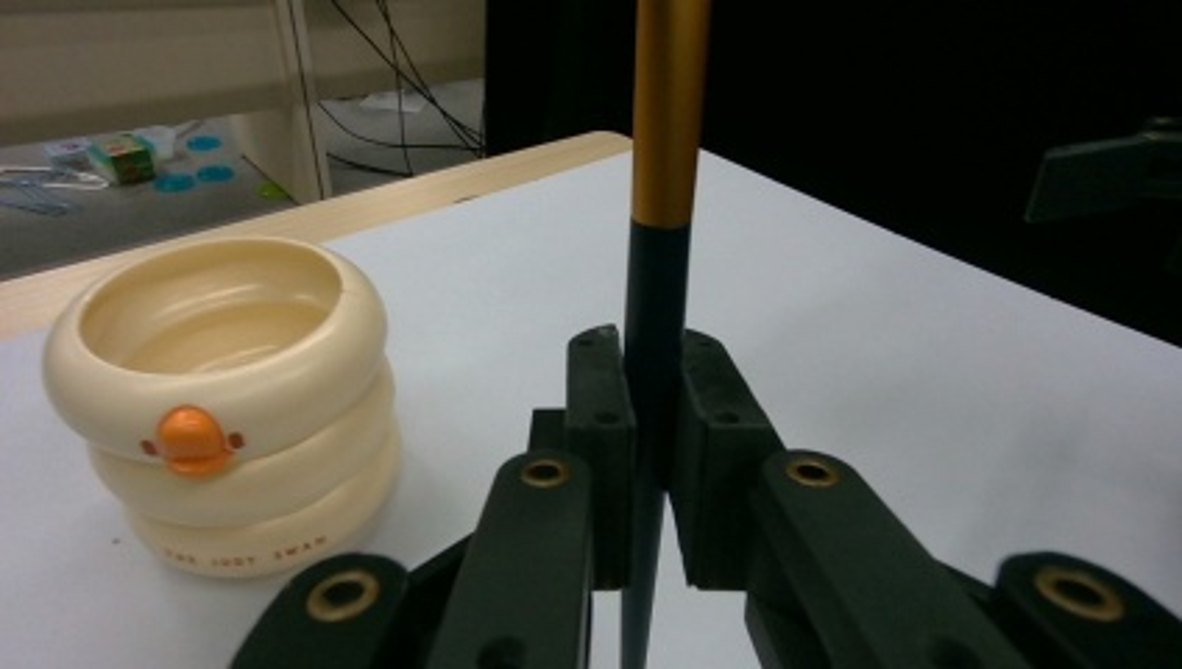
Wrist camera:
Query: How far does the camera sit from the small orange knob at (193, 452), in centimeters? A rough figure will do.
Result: ~17 centimeters
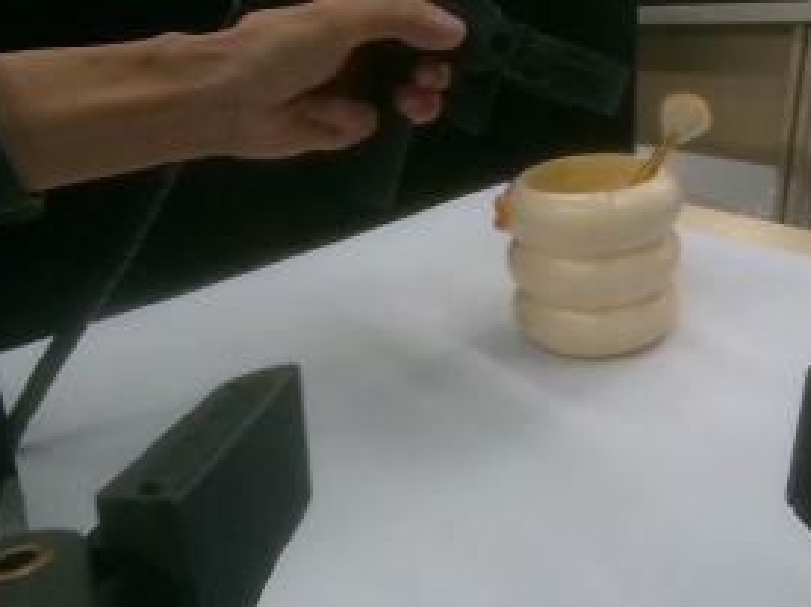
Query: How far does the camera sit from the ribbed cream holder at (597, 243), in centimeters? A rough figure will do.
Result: ~34 centimeters
